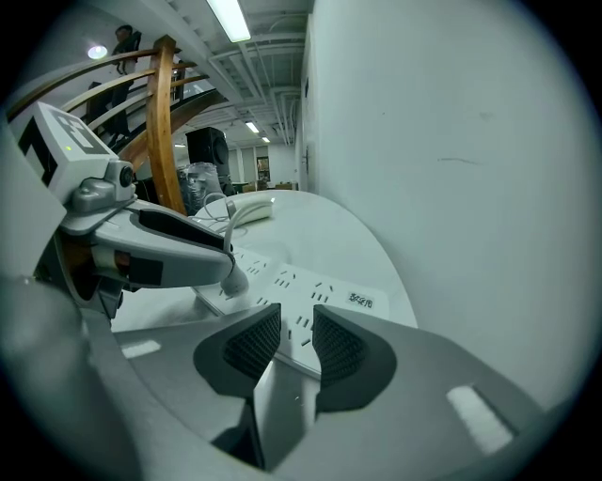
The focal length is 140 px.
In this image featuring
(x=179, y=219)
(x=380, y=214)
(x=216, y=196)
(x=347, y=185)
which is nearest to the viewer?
(x=179, y=219)

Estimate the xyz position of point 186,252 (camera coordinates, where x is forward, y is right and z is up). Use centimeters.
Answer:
(7.9, -7.3, -0.9)

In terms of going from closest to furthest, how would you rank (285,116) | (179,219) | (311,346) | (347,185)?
(311,346) → (179,219) → (347,185) → (285,116)

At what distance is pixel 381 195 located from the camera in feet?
0.862

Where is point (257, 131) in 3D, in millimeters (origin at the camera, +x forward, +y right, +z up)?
(3287, -1152, 2886)

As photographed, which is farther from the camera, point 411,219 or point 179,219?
point 411,219

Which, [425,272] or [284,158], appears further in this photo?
[284,158]

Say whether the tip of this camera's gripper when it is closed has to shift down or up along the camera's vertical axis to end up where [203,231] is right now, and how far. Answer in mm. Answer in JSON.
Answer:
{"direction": "up", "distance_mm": 59}

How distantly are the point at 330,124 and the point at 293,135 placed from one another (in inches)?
148.28

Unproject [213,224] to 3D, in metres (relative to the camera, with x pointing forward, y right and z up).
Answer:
(0.387, -0.257, 0.039)

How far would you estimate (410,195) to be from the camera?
0.602 feet

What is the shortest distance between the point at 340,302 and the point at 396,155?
0.823 feet

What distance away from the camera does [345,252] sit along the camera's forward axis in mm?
244

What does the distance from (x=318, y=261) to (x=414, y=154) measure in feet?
0.728

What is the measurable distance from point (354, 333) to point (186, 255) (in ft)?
0.357

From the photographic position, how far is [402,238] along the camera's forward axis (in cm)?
21.0

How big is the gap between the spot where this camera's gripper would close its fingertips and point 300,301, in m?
0.024

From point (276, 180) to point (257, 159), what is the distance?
2.693 feet

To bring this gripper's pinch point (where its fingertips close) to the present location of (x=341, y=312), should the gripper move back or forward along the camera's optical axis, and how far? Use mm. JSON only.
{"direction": "back", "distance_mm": 18}

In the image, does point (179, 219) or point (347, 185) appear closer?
point (179, 219)

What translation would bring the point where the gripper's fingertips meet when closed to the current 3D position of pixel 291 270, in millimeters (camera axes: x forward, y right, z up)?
(59, -3, 15)

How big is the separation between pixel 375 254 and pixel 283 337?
0.673ft

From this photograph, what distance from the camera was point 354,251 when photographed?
24.4cm

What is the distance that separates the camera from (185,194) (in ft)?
4.063

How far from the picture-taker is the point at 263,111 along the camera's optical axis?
2.470 meters

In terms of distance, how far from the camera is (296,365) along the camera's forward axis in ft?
0.278

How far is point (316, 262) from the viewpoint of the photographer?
0.223 m
